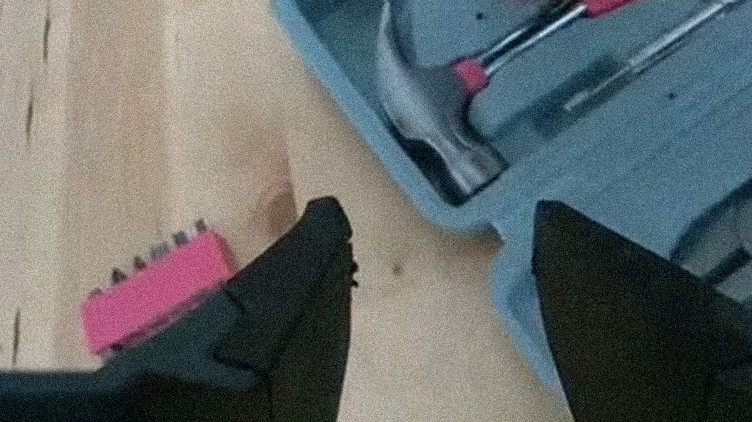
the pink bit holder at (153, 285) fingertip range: 13.9 cm
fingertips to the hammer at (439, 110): 10.3 cm
